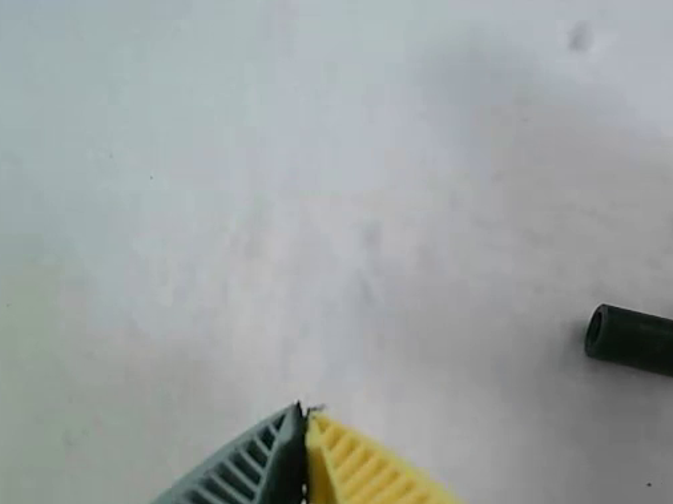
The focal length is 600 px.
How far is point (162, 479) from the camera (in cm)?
20.4
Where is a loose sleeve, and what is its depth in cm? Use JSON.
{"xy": [651, 343], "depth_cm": 18.6}
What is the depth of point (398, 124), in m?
0.240
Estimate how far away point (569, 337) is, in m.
0.200
